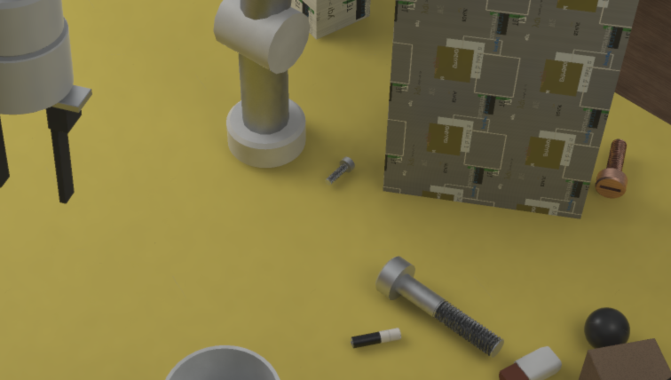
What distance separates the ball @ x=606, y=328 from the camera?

98.3 centimetres

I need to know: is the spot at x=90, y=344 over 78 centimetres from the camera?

yes

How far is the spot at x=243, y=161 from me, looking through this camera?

115.3 centimetres

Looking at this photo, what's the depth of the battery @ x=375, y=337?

100.4 centimetres

